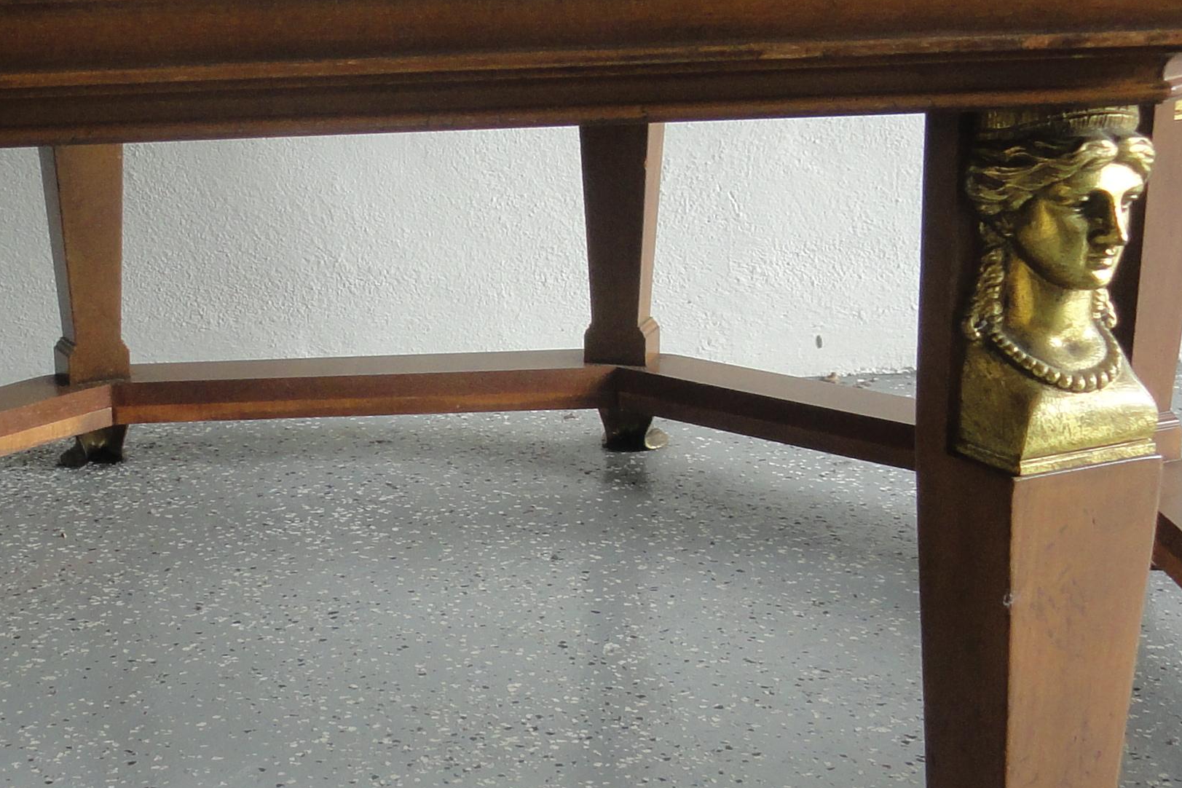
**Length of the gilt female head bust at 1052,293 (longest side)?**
12.1cm

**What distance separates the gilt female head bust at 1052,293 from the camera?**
76.1cm

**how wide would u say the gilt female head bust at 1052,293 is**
4.4cm

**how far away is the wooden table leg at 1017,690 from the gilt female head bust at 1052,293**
14.1cm

